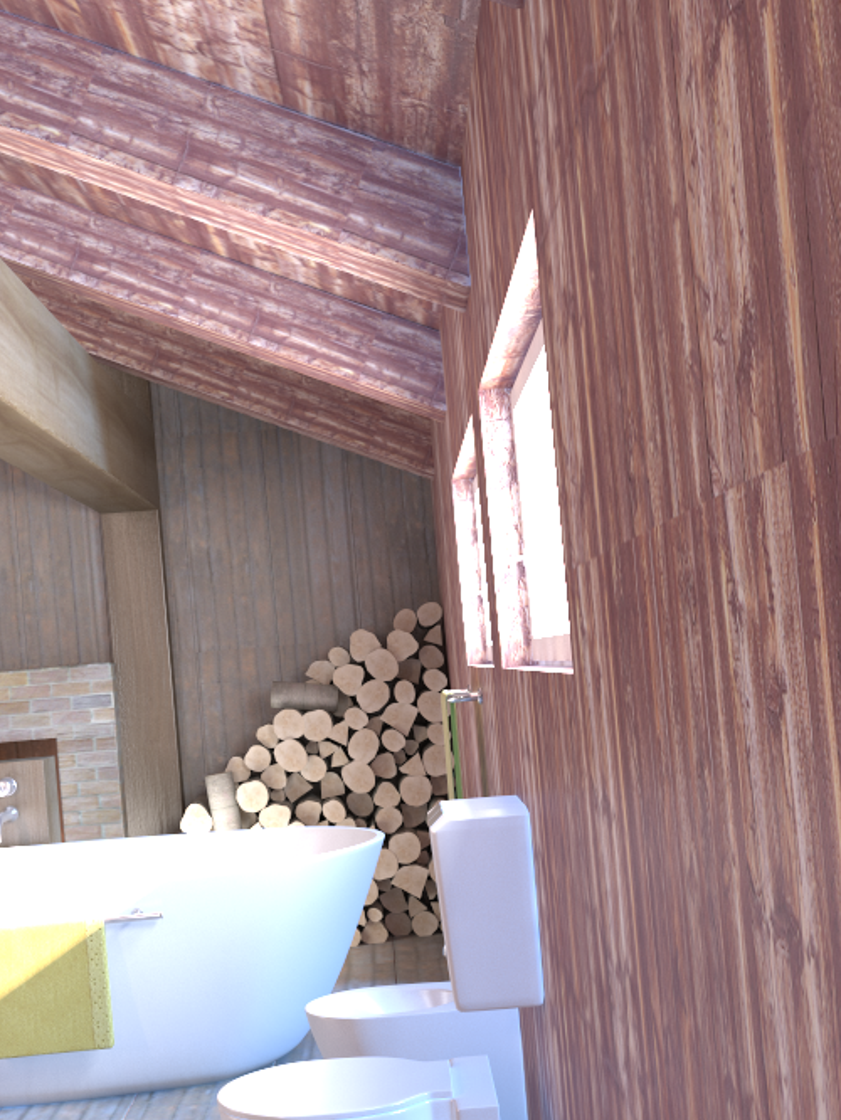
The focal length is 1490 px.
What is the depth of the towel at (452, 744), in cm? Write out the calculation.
Opposite edges: (454, 689), (450, 798)
Actual size ≈ 30.8 cm
Size in pixels = √((454 − 450)² + (798 − 689)²) = 109 px
Distance from the camera = focal length × actual size ÷ size in pixels = 1490 × 30.8 ÷ 109 = 421.0 cm
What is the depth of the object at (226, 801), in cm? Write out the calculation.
Opposite edges: (220, 772), (229, 831)
Actual size ≈ 25.5 cm
Size in pixels = √((229 − 220)² + (831 − 772)²) = 60 px
Distance from the camera = focal length × actual size ÷ size in pixels = 1490 × 25.5 ÷ 60 = 633.2 cm
